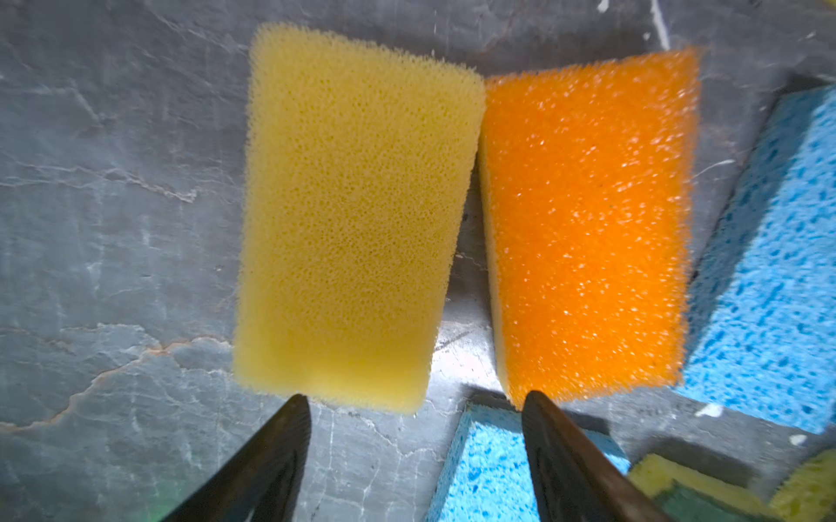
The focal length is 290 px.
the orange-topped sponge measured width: 70mm
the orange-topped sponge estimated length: 113mm
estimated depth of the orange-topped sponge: 102mm
